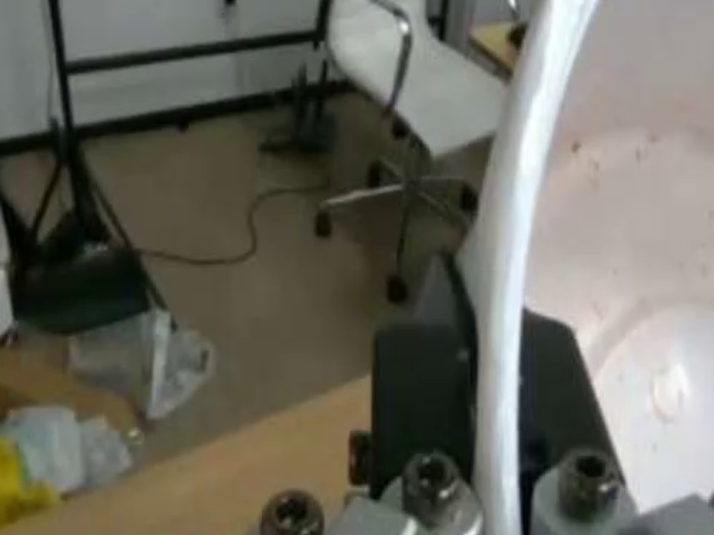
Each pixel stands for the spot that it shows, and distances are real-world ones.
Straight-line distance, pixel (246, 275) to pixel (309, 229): 0.32 m.
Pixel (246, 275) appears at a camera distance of 2.36 m.
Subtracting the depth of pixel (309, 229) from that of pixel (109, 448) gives -0.89 m.
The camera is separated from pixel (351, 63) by 2.21 m.
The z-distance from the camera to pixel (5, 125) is 2.75 m.
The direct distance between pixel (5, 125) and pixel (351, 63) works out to 1.42 m.
